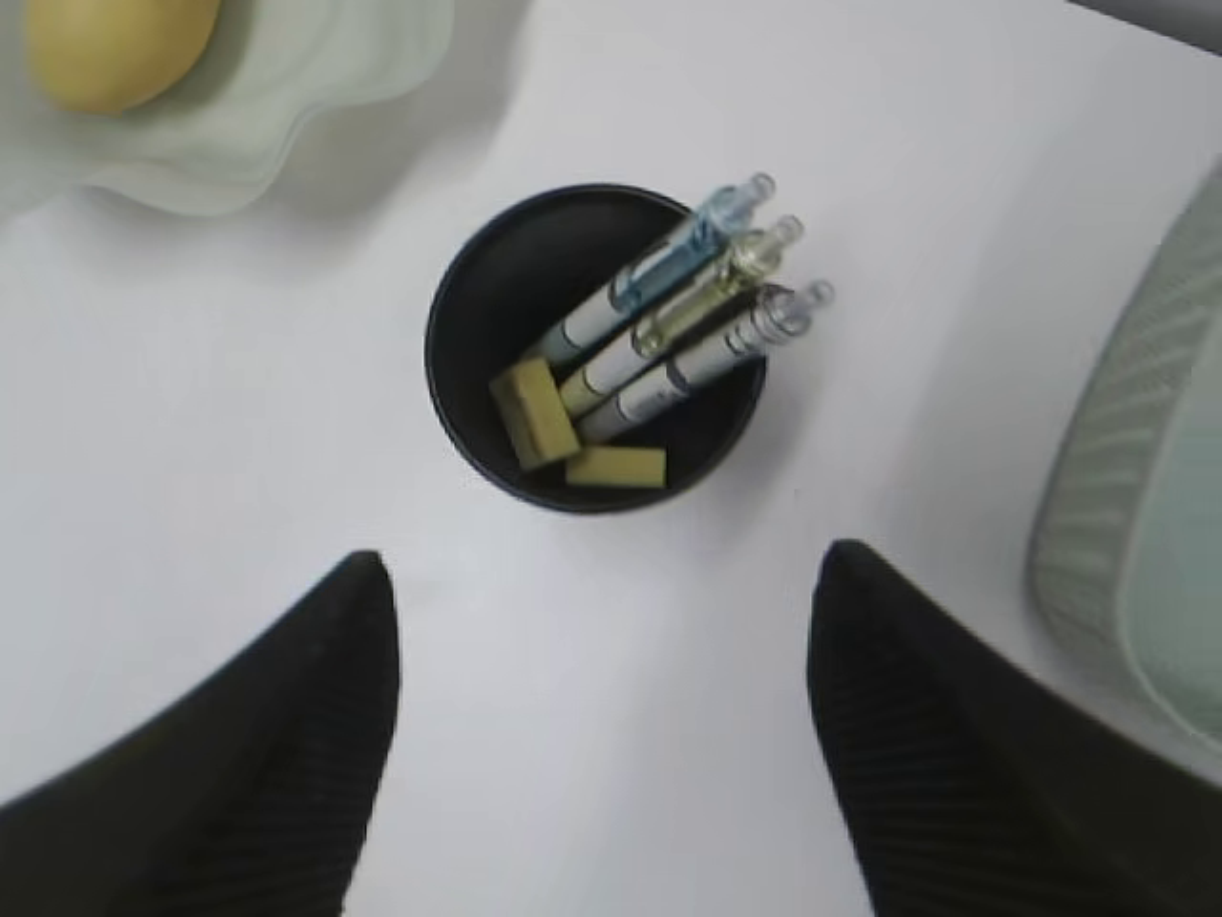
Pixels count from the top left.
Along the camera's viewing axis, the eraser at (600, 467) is 11 inches out.
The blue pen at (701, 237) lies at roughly 9 inches from the camera.
